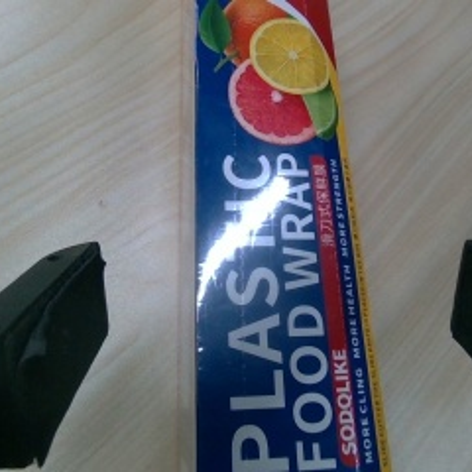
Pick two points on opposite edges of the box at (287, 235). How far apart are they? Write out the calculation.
Physical span ≈ 4.8 cm
Opposite edges: (195, 235), (358, 235)
Span in the image = 358 - 195 = 163 px
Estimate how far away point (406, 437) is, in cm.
16.5
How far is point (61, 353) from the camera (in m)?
0.08
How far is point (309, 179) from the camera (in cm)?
12.7
